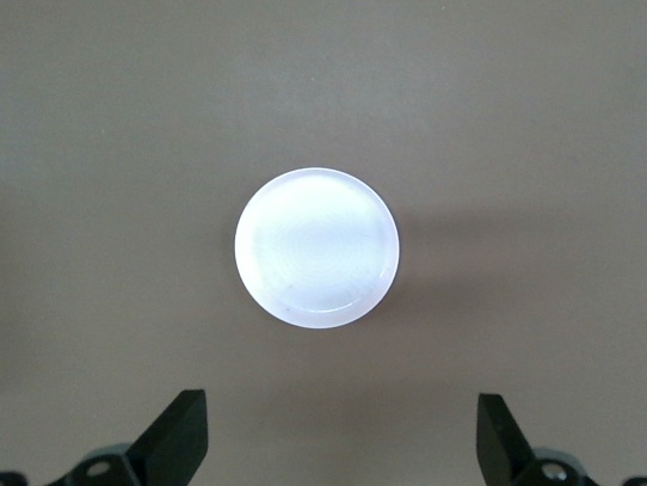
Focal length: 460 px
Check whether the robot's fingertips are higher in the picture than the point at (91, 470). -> yep
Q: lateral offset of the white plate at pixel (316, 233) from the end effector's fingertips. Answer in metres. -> 0.054 m to the left
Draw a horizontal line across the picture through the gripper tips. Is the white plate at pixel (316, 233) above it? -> yep
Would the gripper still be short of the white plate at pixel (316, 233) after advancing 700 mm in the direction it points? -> nope
